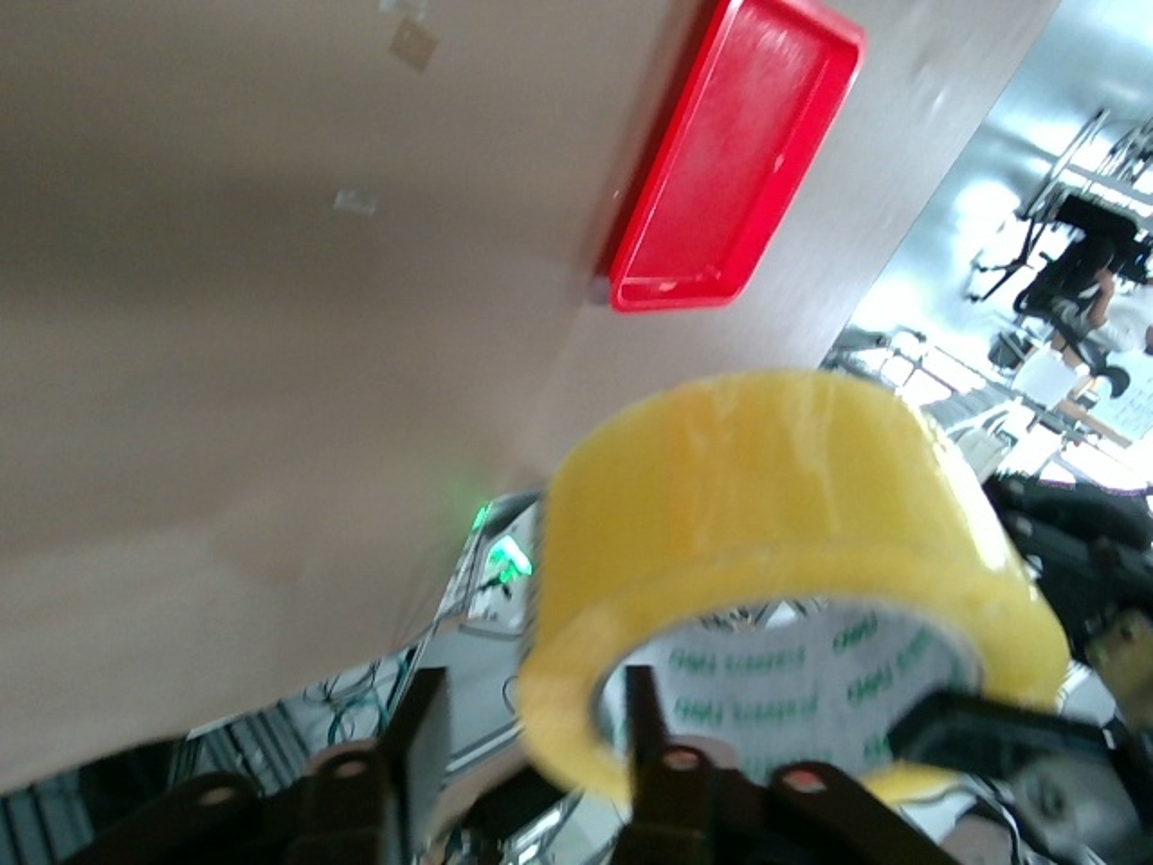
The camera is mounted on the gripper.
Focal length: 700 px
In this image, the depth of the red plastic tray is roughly 72.7 centimetres.
